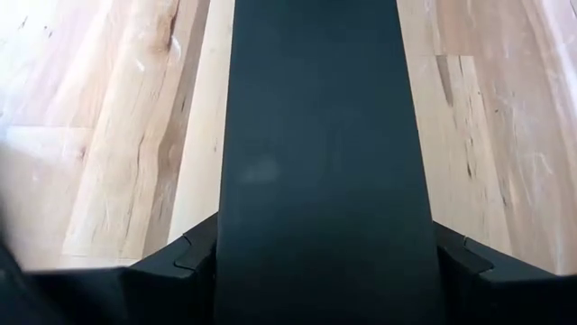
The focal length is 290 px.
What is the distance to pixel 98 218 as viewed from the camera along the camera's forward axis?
4.73 inches

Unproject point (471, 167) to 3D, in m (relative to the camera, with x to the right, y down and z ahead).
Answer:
(0.075, 0.001, 0.120)

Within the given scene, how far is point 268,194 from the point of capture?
0.07 metres

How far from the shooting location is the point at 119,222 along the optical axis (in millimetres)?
119

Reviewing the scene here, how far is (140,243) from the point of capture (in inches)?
4.56

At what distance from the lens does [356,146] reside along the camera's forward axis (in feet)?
0.25

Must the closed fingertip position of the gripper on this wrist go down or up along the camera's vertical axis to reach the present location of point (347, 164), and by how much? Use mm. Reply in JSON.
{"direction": "up", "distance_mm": 19}

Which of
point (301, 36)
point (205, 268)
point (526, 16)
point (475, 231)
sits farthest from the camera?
point (526, 16)

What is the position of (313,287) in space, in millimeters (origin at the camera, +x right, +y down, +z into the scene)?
(5, 27, 66)

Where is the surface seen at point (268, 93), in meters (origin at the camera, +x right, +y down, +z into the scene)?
(-0.006, -0.020, 0.081)

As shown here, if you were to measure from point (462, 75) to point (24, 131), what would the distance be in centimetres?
20.7

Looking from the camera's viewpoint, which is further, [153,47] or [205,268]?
[153,47]

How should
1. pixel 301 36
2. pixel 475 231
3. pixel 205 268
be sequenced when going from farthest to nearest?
pixel 475 231
pixel 301 36
pixel 205 268

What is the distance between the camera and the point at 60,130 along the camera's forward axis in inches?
5.33

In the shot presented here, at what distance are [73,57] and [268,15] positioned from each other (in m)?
0.12

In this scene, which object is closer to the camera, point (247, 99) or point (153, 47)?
point (247, 99)

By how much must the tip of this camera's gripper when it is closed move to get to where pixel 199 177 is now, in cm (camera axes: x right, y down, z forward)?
(-4.9, -1.4, 1.5)

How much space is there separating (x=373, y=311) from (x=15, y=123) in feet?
0.57

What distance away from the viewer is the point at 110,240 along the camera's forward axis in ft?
0.38

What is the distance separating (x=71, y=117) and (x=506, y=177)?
7.67 inches

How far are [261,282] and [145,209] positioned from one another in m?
0.08

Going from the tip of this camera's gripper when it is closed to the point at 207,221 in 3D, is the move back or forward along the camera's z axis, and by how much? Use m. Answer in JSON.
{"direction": "back", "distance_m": 0.024}

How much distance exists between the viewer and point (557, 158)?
0.12 metres

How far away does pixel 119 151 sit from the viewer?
13.0 cm

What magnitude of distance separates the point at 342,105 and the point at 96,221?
110mm

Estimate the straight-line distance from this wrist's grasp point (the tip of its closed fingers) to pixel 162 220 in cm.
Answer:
6.3
